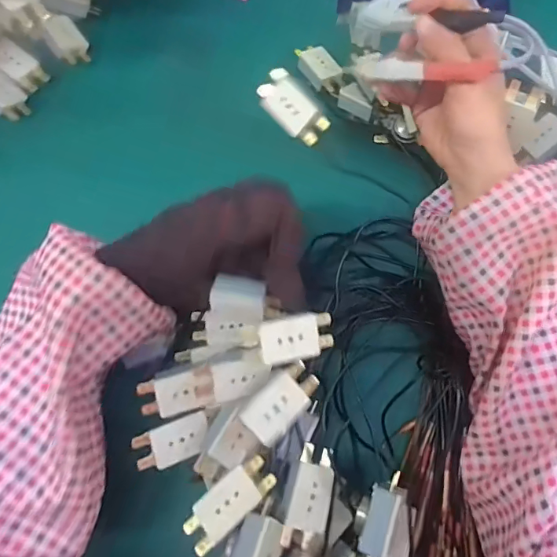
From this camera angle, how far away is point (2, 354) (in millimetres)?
347

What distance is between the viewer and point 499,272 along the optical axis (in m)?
0.272

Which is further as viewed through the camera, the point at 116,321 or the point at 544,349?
the point at 116,321

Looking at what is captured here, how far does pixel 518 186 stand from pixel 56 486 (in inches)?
13.08

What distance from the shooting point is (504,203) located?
0.852 ft

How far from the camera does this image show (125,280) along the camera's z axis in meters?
0.326

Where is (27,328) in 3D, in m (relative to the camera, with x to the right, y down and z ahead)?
(-0.160, 0.029, 0.351)

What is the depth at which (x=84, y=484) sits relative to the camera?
32.5 centimetres

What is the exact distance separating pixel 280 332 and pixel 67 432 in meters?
0.133

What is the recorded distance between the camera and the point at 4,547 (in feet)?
1.080

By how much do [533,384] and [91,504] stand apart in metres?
0.285

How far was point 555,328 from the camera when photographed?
28.1 cm

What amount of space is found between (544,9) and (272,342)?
47.4 centimetres

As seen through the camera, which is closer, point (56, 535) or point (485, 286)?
point (485, 286)

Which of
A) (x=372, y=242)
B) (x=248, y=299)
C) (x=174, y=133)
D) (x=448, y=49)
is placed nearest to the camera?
(x=448, y=49)

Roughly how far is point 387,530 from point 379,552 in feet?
0.042

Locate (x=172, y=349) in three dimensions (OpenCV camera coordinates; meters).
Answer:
(-0.077, 0.051, 0.394)

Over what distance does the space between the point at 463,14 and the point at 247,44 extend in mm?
312

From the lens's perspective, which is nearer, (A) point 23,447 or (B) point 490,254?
(B) point 490,254

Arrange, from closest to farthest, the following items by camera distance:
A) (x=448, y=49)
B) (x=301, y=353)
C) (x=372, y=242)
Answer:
(x=448, y=49)
(x=301, y=353)
(x=372, y=242)

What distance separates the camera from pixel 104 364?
13.32 inches

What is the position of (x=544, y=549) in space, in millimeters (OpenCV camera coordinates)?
(144, 144, 245)

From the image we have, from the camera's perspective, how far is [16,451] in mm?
331
